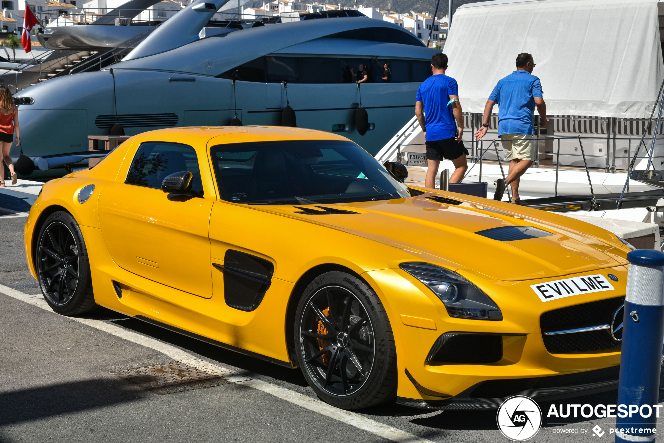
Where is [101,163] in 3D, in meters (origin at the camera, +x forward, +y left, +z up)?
(5.43, 1.69, 0.43)

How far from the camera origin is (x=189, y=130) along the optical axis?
507cm

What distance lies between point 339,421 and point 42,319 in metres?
2.73

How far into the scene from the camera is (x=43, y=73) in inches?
713

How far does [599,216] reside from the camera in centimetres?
875

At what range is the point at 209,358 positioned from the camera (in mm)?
4414

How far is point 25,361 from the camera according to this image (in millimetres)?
4309

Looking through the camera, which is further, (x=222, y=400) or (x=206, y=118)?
(x=206, y=118)

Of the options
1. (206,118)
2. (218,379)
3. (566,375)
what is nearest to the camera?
(566,375)

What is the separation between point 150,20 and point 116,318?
16.3m

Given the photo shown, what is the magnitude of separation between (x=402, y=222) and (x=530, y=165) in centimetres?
497

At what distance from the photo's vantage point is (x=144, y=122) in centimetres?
1620

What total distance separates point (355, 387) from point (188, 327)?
1246 mm

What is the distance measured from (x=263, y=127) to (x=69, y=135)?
11.0 meters

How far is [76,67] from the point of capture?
16.6 m

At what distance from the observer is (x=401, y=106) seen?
2102 cm

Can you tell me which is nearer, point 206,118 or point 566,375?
point 566,375

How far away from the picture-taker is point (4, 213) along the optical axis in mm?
9789

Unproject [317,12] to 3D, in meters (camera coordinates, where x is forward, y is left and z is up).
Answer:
(21.11, 0.41, 5.96)

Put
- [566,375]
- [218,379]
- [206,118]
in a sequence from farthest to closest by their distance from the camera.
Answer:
[206,118], [218,379], [566,375]

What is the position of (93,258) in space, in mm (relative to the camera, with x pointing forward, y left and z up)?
(5012, 1612, -251)

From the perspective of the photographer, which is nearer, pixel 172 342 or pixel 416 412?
pixel 416 412

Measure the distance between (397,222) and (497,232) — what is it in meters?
0.54
